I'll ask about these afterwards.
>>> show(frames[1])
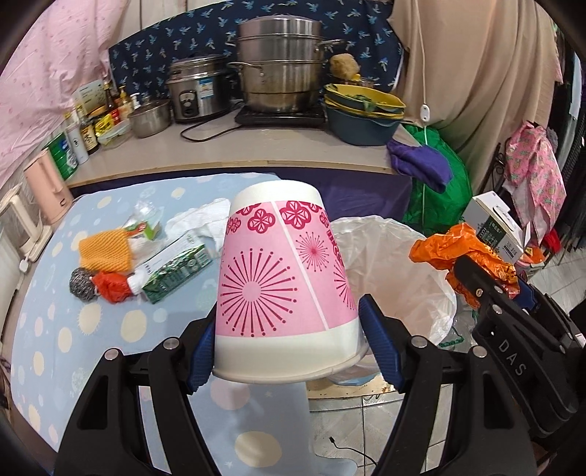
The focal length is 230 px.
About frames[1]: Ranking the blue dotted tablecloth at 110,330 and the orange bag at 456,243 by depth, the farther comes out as the blue dotted tablecloth.
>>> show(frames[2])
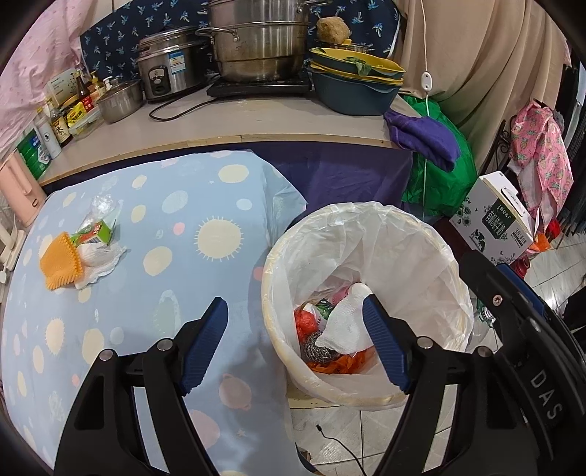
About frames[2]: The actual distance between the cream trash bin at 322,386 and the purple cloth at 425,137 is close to 18.0 inches.
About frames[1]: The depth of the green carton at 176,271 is 11.2 inches.
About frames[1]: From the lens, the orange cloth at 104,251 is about 11.2 inches away.
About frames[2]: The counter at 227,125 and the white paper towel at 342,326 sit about 17.7 inches from each other.
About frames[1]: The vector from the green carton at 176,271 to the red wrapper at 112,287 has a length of 4.6 inches.
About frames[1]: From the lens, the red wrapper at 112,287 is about 9.9 inches away.
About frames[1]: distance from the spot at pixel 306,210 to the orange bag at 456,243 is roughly 4.9 inches
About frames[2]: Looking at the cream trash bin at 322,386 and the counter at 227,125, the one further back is the counter.
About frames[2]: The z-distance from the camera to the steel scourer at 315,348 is 13.2 inches.
